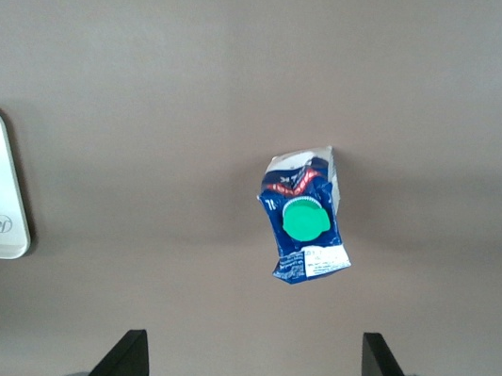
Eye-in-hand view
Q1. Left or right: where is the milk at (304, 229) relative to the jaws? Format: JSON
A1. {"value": "right"}

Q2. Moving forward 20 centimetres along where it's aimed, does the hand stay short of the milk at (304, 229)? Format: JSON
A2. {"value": false}

